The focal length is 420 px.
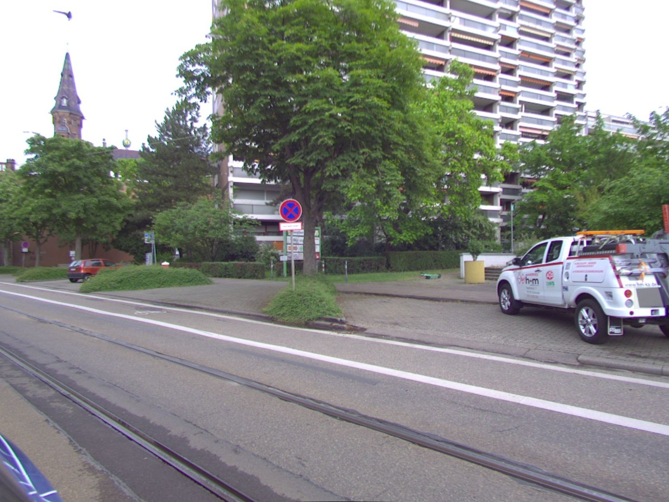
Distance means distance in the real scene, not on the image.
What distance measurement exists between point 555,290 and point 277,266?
17.2 metres

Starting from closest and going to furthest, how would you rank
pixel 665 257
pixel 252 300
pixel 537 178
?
1. pixel 665 257
2. pixel 252 300
3. pixel 537 178

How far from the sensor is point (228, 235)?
27421mm

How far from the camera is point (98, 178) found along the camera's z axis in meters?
32.9

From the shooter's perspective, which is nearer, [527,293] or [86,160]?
[527,293]

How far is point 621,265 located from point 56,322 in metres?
12.1

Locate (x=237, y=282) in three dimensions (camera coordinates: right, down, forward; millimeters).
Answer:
(-5575, 1748, 24117)

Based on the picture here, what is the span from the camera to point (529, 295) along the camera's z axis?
9060mm

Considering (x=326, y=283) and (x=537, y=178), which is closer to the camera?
(x=326, y=283)

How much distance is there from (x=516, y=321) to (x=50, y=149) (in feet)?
112

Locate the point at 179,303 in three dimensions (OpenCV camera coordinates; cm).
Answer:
(-541, 179, 1472)

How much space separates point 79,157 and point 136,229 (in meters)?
6.84

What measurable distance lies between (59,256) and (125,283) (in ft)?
160

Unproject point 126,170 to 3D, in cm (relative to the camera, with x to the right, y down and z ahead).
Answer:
(-1795, -676, 3654)

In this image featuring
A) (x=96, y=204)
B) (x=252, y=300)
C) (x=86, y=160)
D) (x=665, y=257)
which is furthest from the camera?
(x=86, y=160)

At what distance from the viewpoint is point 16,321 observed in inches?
418

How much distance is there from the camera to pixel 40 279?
29.1 metres

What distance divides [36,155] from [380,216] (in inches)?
1044

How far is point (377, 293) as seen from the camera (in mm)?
14947

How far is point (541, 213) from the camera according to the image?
39.6m

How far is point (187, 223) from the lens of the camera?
29.0 m

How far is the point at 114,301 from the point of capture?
54.2 feet

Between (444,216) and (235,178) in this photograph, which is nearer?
(444,216)
